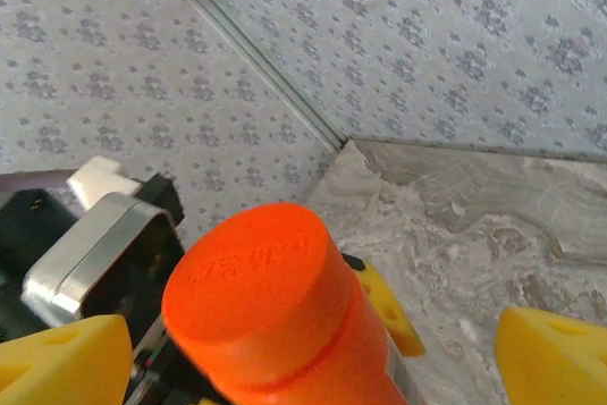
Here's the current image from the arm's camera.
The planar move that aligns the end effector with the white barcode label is 28 mm to the right and 49 mm down.
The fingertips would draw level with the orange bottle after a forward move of 12 mm.
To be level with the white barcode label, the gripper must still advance 30 mm.
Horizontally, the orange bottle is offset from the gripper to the left.
